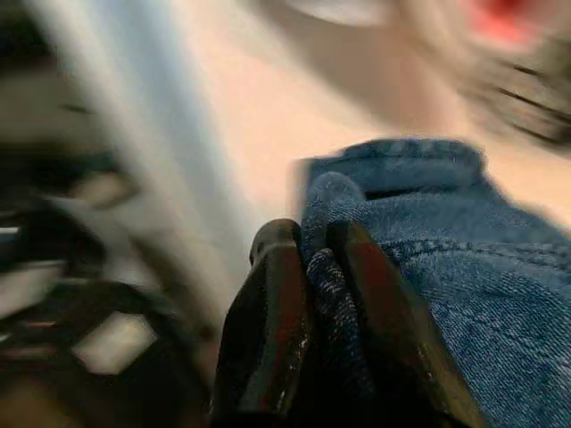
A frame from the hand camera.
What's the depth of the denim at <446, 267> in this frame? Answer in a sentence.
Measured from the camera, the denim at <446, 267> is 9.4 cm away.
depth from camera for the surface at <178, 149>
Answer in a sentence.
The surface at <178, 149> lies at roughly 30.2 cm from the camera.
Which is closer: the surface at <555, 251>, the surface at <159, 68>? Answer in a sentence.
Of the surface at <555, 251> and the surface at <159, 68>, nearest the camera position is the surface at <555, 251>.
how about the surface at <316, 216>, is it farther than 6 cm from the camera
yes
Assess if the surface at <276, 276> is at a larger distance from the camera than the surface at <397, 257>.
no
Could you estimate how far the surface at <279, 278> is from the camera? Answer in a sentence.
The distance between the lens and the surface at <279, 278> is 6.5 cm.
